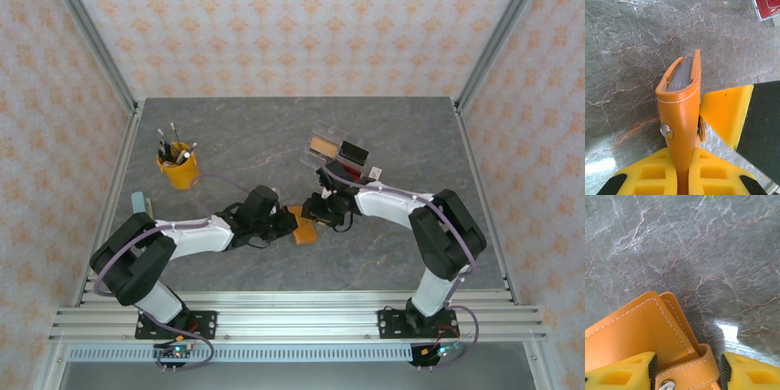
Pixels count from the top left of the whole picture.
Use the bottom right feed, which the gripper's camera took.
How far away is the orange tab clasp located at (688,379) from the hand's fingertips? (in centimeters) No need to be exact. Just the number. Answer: 1
